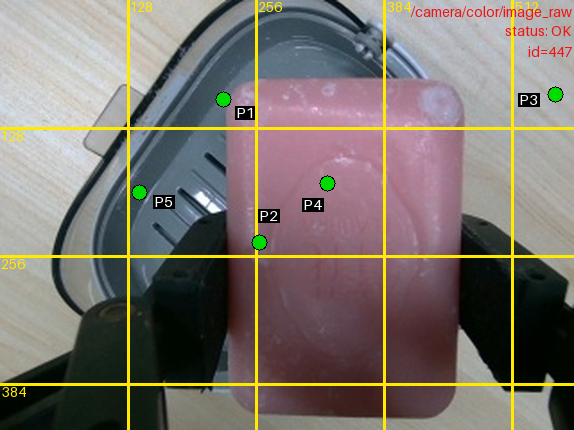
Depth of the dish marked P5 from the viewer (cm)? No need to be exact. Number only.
14
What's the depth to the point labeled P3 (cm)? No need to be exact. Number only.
16
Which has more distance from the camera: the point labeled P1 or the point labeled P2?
point labeled P1
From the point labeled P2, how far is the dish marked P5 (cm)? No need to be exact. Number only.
8
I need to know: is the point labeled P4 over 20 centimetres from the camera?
nope
